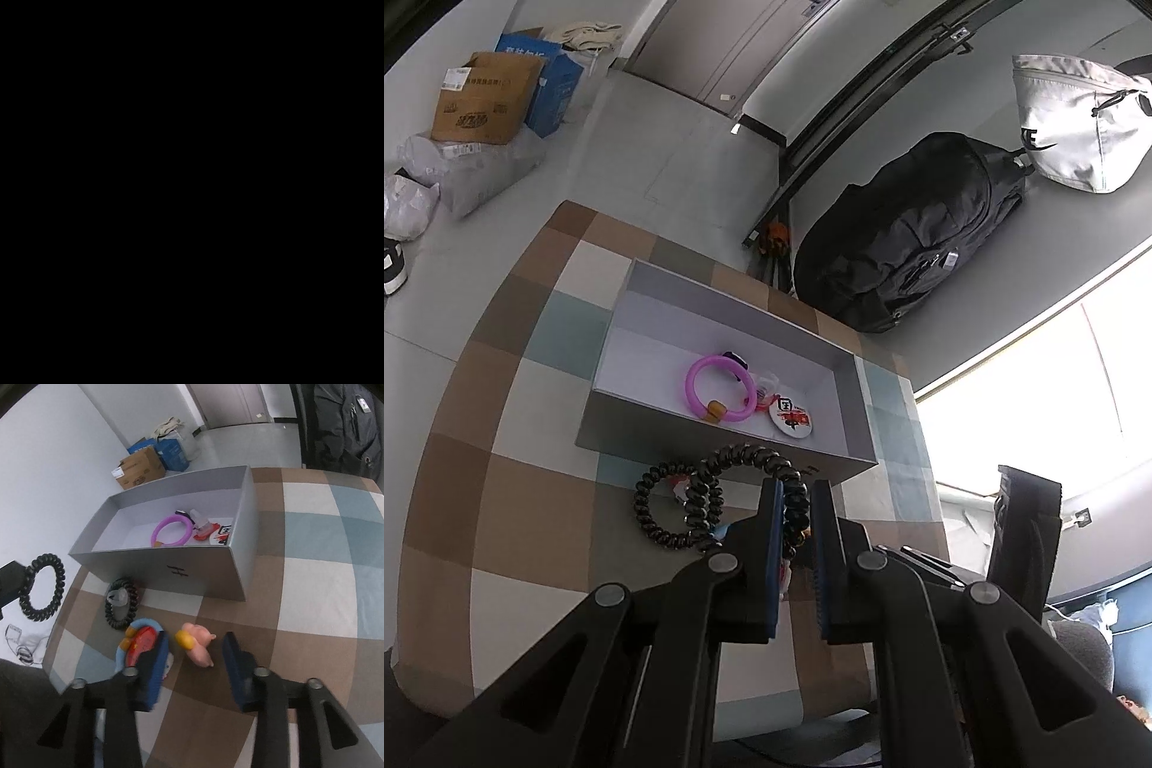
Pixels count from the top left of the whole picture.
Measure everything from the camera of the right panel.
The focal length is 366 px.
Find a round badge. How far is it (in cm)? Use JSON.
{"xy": [791, 417], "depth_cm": 28.5}
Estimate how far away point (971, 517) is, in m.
1.26
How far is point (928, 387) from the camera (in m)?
0.56
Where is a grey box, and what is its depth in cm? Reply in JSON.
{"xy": [856, 413], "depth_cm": 26.2}
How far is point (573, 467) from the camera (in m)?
0.17
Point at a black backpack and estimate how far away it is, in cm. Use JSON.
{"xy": [913, 236], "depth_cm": 47.9}
